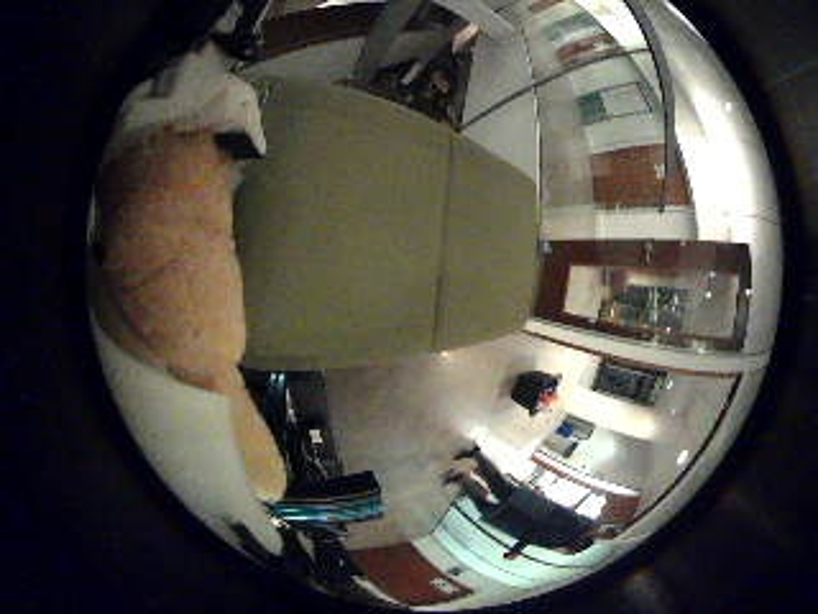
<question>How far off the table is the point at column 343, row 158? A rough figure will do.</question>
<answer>0 cm</answer>
